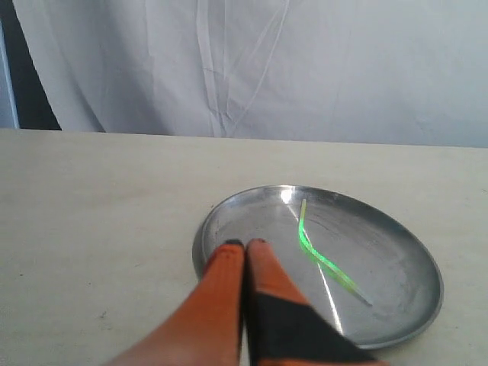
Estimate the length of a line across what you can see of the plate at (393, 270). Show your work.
Physical size: about 27.0 cm
Opposite edges: (215, 207), (439, 310)
Apparent size = sqrt((439 - 215)^2 + (310 - 207)^2) = 247 px
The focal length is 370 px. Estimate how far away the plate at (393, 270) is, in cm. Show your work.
Distance = focal length * physical size / apparent size = 370 * 27.0 / 247 = 40.4 cm
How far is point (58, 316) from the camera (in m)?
0.33
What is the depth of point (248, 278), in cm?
9.6
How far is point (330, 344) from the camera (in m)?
0.07
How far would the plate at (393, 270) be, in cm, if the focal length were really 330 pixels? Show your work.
Distance = focal length * physical size / apparent size = 330 * 27.0 / 247 = 36.1 cm
